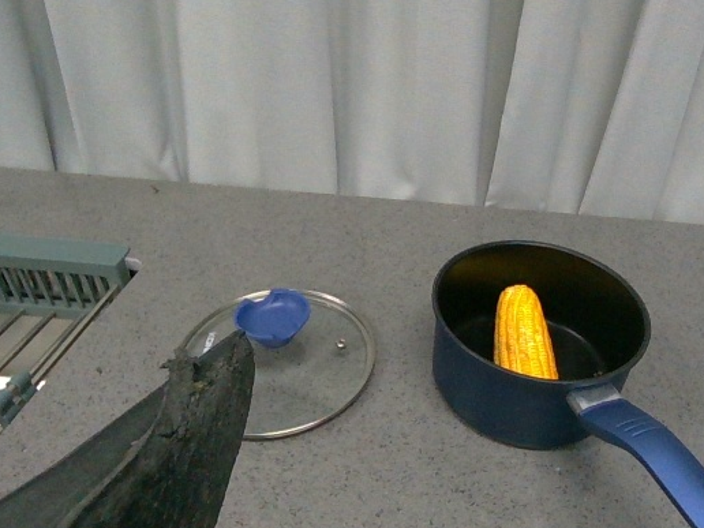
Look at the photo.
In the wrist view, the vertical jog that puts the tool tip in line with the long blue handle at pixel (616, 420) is 0.19 m down.
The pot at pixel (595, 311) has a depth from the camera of 0.49 m.
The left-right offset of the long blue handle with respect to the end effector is 0.11 m to the right.
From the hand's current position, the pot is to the right.
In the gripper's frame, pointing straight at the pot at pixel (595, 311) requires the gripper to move down.
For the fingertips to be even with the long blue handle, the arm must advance 0.16 m.
